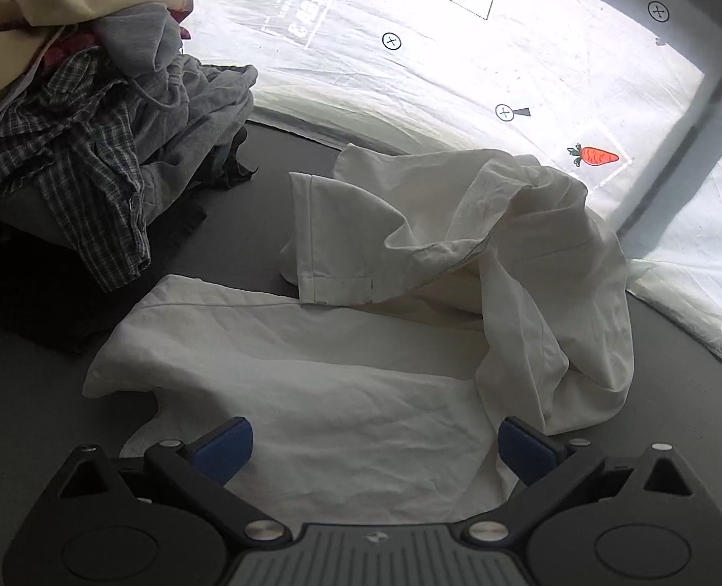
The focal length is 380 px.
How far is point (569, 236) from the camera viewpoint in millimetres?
296

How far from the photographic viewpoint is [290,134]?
575 millimetres

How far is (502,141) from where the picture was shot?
50.0 centimetres

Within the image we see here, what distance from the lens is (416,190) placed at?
38.4cm

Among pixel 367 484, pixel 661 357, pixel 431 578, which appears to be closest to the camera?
pixel 431 578

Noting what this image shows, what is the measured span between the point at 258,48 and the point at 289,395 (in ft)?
1.882

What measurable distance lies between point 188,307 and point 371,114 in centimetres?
44.3

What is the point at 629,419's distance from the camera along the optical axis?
0.343 m

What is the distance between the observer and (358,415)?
8.90 inches

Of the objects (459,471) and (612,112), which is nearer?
(459,471)

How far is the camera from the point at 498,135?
0.497 meters

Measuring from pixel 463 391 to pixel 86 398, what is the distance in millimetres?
315

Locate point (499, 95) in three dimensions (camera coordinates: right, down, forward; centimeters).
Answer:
(18.8, -28.0, 45.1)

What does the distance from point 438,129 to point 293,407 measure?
48.3cm

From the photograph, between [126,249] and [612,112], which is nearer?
[126,249]

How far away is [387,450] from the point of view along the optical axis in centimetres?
23.1

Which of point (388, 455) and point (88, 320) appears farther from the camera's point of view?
point (88, 320)

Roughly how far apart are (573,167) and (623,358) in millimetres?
282

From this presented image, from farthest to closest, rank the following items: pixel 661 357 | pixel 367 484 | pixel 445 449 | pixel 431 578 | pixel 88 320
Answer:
pixel 661 357, pixel 88 320, pixel 445 449, pixel 367 484, pixel 431 578

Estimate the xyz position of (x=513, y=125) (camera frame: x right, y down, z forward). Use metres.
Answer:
(0.212, -0.245, 0.474)

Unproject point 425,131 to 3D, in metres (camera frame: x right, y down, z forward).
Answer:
(0.097, -0.253, 0.548)

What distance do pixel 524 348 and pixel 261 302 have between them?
212mm

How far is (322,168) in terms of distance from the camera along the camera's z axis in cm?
52.1
